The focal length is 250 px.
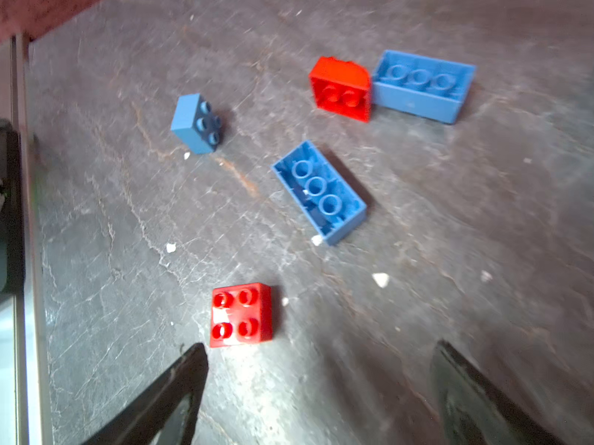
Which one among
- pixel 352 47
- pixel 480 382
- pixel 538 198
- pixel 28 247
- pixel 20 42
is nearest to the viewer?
pixel 480 382

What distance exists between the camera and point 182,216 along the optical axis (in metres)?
0.211

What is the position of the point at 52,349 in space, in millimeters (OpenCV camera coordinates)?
(-180, 88, 202)

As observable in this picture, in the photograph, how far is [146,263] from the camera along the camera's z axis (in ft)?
0.674

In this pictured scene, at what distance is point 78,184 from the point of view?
25.6 cm

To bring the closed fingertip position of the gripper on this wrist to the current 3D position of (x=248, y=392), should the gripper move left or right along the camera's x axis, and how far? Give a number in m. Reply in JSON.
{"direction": "left", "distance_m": 0.035}

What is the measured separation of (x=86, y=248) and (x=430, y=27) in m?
0.346

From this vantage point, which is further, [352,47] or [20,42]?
[20,42]

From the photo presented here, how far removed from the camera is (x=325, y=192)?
0.161 m

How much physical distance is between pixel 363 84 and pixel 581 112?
0.482 ft

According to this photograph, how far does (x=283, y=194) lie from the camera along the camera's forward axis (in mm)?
193

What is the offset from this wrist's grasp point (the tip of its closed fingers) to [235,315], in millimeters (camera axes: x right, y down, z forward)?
(-42, 3, 56)

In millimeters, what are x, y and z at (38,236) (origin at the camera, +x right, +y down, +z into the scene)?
(-234, 11, 246)

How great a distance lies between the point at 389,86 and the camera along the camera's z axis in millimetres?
170

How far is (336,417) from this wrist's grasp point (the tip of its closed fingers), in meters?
0.070

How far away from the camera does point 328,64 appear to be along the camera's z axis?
181mm

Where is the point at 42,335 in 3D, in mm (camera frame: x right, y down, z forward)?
(-194, 81, 209)

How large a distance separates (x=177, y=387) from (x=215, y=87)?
0.248 meters

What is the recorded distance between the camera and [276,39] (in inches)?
9.99

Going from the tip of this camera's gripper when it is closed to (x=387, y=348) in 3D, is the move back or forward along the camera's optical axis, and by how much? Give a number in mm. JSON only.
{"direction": "forward", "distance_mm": 47}

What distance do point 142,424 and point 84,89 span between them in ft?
1.224

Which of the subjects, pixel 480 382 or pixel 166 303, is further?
pixel 166 303

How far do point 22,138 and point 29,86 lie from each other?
90 mm

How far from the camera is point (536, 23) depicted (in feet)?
0.596

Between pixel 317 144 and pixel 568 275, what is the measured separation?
0.571ft

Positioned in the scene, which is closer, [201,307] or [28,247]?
[201,307]

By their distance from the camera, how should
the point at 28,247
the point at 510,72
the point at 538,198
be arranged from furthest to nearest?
1. the point at 28,247
2. the point at 510,72
3. the point at 538,198
